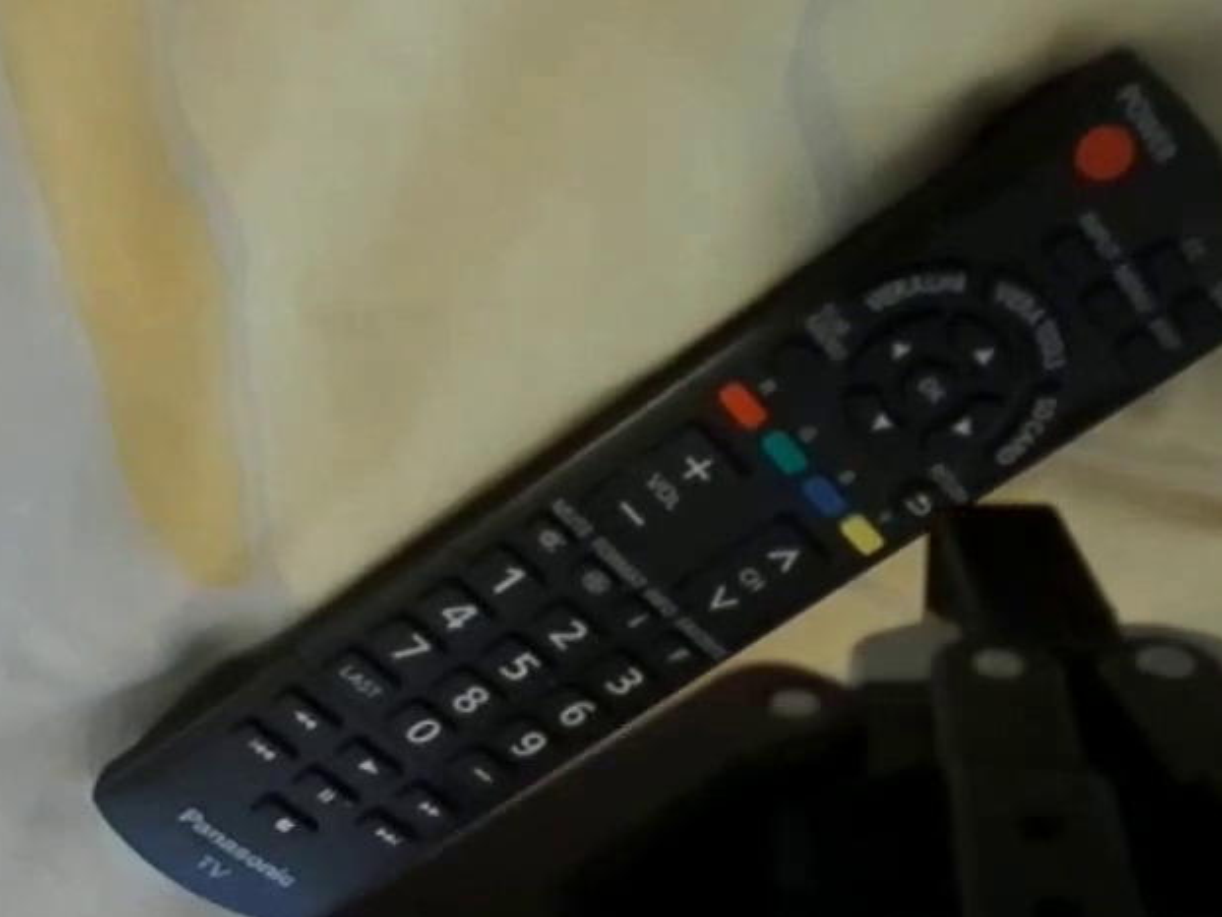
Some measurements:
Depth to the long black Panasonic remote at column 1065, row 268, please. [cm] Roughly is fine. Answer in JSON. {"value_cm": 20}
